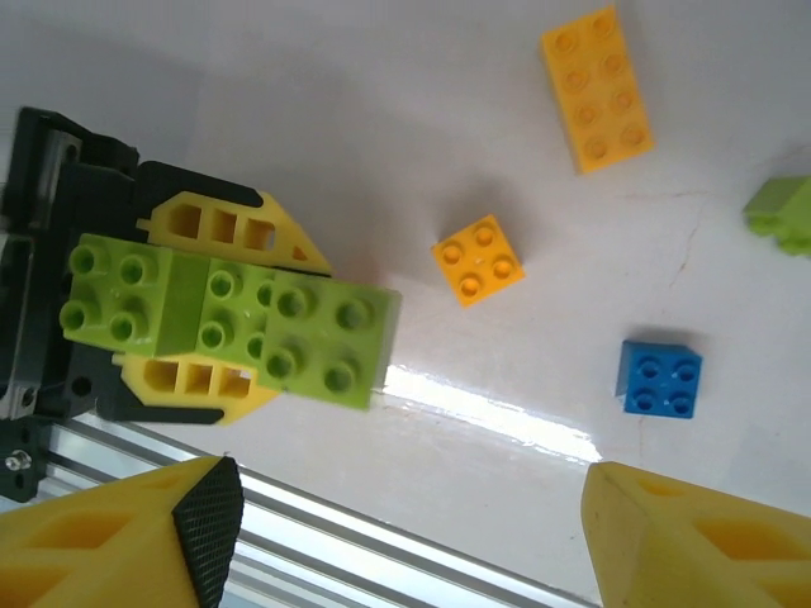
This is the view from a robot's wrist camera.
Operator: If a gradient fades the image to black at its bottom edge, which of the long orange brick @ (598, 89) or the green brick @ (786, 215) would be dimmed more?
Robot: the green brick
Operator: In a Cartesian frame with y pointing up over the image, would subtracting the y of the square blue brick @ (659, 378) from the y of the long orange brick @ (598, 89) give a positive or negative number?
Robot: positive
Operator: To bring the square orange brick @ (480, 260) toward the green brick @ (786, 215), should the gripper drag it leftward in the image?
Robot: no
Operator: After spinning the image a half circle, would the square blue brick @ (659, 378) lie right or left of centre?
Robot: left
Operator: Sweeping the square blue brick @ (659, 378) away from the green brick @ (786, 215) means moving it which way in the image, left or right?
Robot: left
